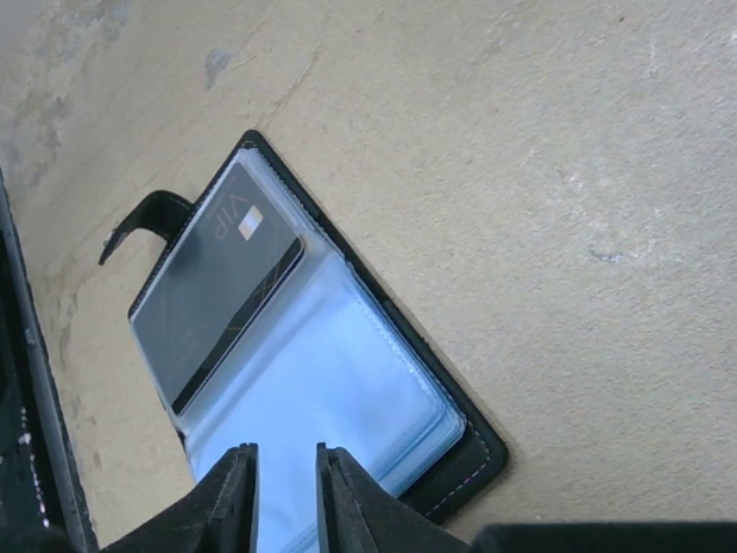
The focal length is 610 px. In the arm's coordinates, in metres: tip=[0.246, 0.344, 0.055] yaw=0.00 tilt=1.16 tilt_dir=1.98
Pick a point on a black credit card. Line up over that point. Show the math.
Black credit card: at (237, 256)
Spot straight below the gripper: (372, 432)
Offset right in the picture ≈ -0.056 m
Offset up in the picture ≈ 0.063 m
Picture right, in the arm's axes = (cos(yaw), sin(yaw)) = (cos(0.00), sin(0.00)) = (1.000, 0.000)
Picture up, in the arm's axes = (-sin(yaw), cos(yaw)) = (0.000, 1.000)
Move = offset right · picture right + offset up · picture up = -0.056 · (1.000, 0.000) + 0.063 · (0.000, 1.000) = (-0.056, 0.063) m
New position = tip + move = (0.246, 0.344) + (-0.056, 0.063) = (0.190, 0.407) m
Length of the move = √((-0.056)² + 0.063²) = 0.084 m
Lined up before the move (within 0.02 m)? 0.084 ≥ 0.02, so no
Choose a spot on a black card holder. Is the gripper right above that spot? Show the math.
Black card holder: at (455, 479)
Spot straight below the gripper: (372, 432)
Offset right in the picture ≈ 0.023 m
Offset up in the picture ≈ -0.013 m
Picture right, in the arm's axes = (cos(yaw), sin(yaw)) = (cos(0.00), sin(0.00)) = (1.000, 0.000)
Picture up, in the arm's axes = (-sin(yaw), cos(yaw)) = (0.000, 1.000)
Move = offset right · picture right + offset up · picture up = 0.023 · (1.000, 0.000) + (-0.013) · (0.000, 1.000) = (0.023, -0.013) m
New position = tip + move = (0.246, 0.344) + (0.023, -0.013) = (0.269, 0.331) m
Length of the move = √(0.023² + (-0.013)²) = 0.026 m
Lined up (within 0.02 m)? 0.026 ≥ 0.02, so no
